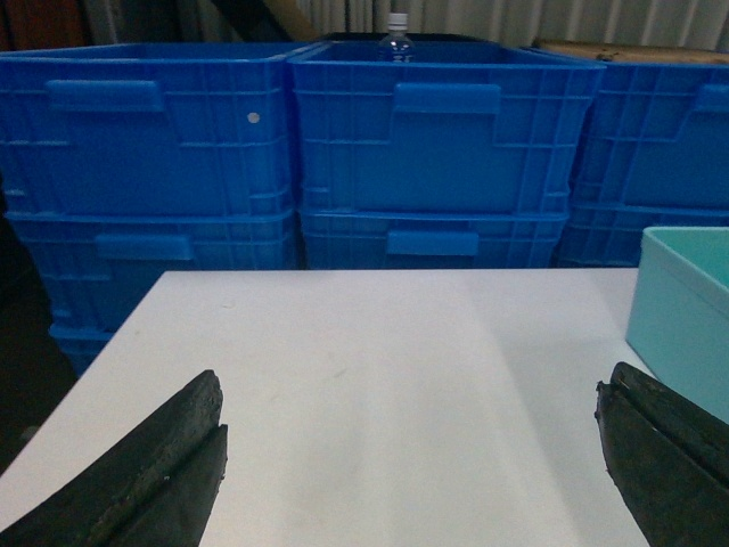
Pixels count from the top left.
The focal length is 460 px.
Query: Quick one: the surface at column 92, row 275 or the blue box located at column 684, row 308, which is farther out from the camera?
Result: surface at column 92, row 275
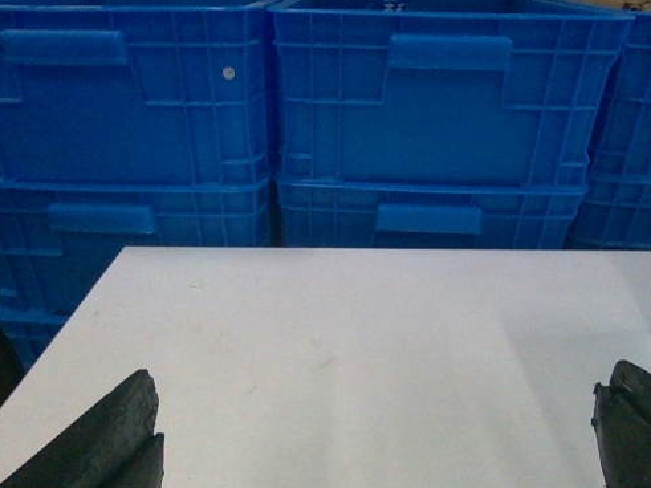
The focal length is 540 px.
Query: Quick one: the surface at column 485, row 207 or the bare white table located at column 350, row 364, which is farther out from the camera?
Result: surface at column 485, row 207
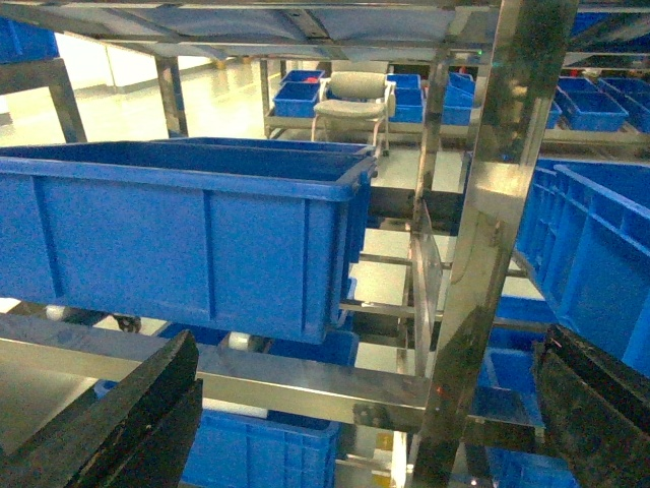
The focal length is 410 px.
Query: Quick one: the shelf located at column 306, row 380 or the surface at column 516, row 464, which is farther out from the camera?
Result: surface at column 516, row 464
